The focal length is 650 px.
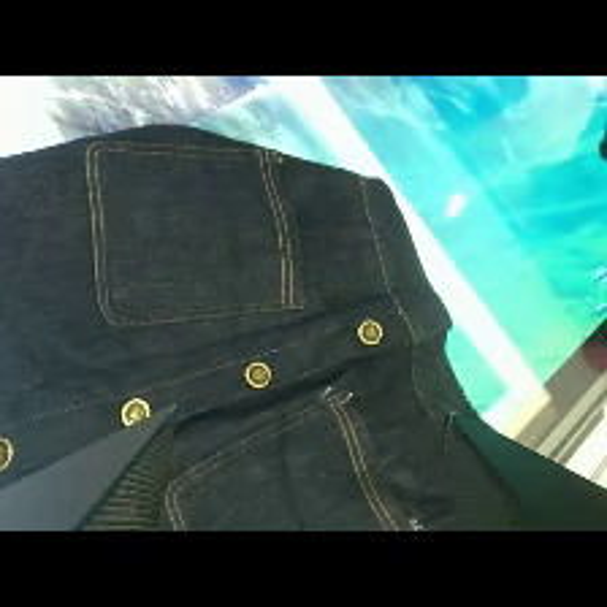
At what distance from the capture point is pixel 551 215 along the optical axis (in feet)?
2.07

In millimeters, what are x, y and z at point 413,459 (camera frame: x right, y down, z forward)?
(94, 106, 472)

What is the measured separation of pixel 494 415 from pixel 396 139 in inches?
10.21

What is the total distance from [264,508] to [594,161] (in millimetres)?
511

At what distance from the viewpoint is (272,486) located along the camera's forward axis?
0.43 metres

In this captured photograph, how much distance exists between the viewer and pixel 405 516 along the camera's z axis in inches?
18.17

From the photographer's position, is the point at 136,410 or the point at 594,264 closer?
the point at 136,410

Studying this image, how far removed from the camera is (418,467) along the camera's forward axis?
0.47m

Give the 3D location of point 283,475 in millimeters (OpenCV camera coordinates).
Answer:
(0, 108, 434)

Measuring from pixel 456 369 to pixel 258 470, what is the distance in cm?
20.1

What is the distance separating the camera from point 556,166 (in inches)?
25.86

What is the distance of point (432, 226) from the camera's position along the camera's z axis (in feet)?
1.89

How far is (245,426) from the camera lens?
0.43 metres

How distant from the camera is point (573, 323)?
598 millimetres

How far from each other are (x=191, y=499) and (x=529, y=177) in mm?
454

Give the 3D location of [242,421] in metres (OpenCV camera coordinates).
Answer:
(-0.027, 0.071, 0.429)

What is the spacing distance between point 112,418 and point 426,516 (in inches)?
9.19

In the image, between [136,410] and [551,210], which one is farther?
[551,210]

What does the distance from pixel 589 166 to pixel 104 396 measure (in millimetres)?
548

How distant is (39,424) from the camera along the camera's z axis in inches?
14.83
